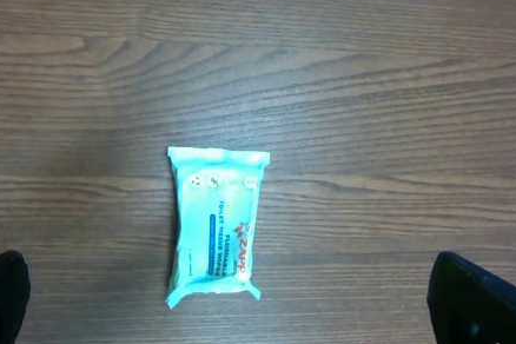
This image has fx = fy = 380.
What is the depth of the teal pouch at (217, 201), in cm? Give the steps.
Actual size ≈ 11.9 cm
Opposite edges: (216, 292), (219, 149)
Size in the image = sqrt((219 - 216)^2 + (292 - 149)^2) = 143 px
Depth = focal length * actual size / size in the image = 380 * 11.9 / 143 = 31.6 cm
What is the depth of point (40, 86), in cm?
32.7
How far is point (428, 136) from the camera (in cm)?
37.8
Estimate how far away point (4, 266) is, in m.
0.084
